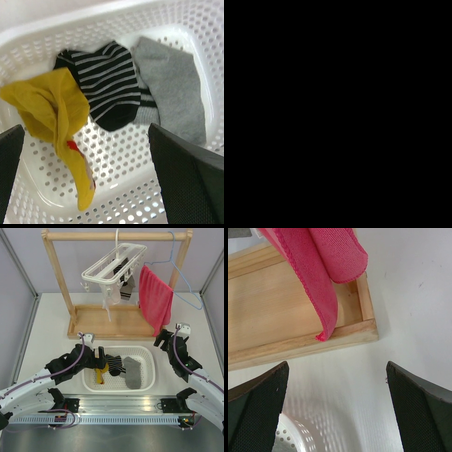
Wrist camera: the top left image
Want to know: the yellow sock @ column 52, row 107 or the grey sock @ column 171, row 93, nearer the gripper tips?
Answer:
the yellow sock
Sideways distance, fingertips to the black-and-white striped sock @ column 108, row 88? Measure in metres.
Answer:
0.028 m to the right
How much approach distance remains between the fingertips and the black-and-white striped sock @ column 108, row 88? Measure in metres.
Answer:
approx. 0.099 m
